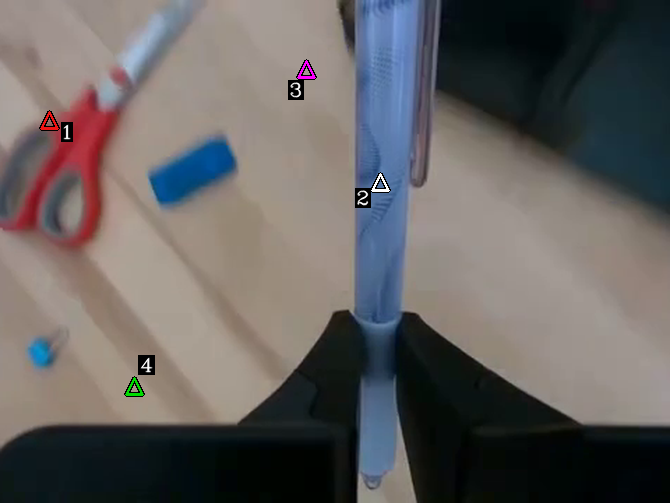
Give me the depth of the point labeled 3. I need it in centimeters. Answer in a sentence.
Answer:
It's 25.4cm away.
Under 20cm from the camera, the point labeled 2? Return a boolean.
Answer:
true
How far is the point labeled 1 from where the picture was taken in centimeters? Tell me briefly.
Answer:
27.8cm.
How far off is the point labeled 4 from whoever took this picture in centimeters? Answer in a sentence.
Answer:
It's 25.6cm away.
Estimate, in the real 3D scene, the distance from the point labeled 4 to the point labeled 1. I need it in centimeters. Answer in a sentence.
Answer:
My estimate is 17.0cm.
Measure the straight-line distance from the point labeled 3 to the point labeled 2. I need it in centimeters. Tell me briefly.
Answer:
Looks like 19.2cm.
